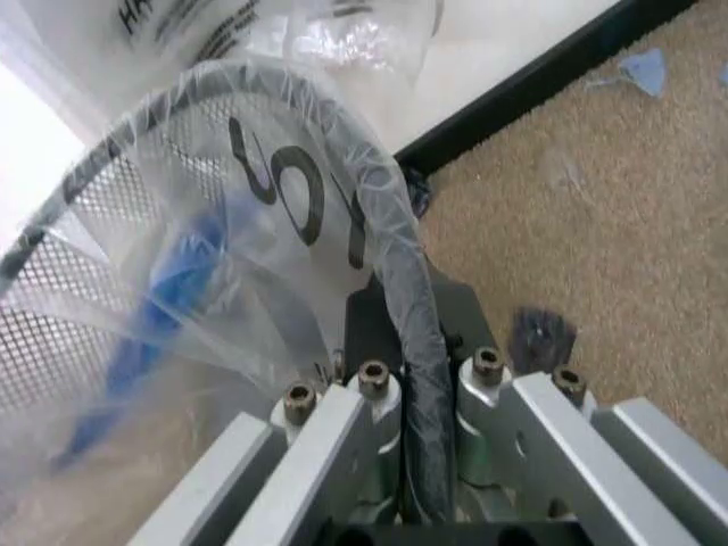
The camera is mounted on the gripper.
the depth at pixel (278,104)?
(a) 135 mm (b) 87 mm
(a)
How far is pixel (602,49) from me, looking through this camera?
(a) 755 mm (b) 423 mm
(b)
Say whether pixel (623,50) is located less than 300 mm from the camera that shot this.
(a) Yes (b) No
(b)
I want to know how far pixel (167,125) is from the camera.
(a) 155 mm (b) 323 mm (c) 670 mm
(a)
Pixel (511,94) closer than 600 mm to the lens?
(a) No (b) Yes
(b)
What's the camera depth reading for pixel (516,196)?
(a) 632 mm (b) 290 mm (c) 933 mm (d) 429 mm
(d)
